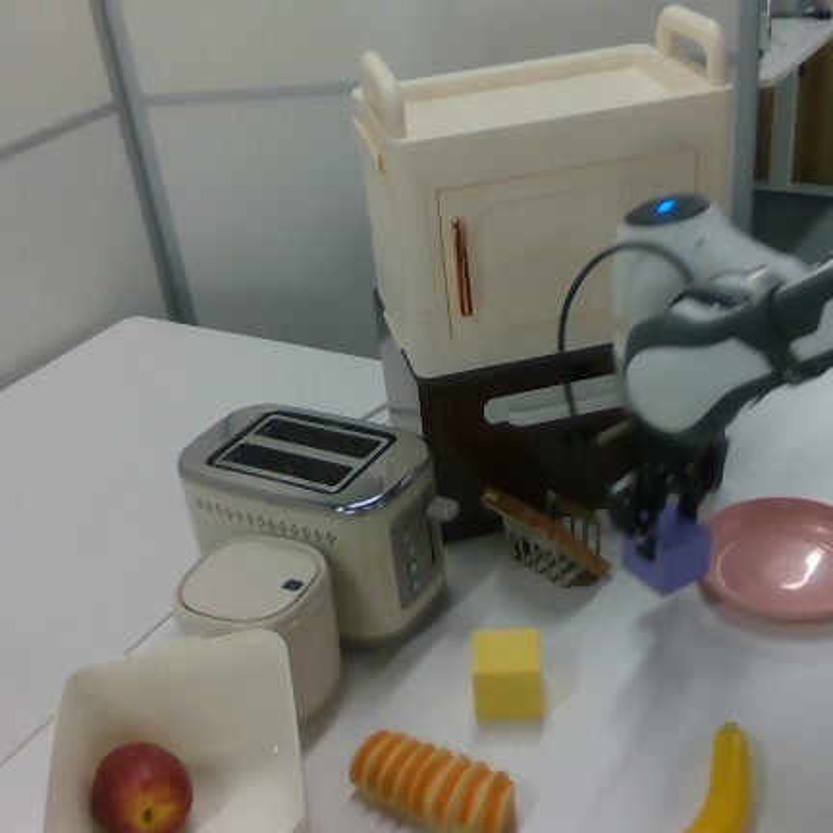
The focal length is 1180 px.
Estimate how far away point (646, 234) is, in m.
0.903
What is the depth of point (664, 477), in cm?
105.9
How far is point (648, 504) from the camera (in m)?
1.084
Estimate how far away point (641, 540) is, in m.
1.099
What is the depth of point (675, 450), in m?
1.022
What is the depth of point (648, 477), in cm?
105.4
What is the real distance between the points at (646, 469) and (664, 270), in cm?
20.6
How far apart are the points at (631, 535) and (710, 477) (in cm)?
10.2
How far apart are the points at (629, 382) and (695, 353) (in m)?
0.064
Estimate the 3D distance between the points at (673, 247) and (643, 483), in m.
0.238
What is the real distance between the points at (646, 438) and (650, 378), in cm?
18.6
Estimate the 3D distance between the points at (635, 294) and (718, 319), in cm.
13.4
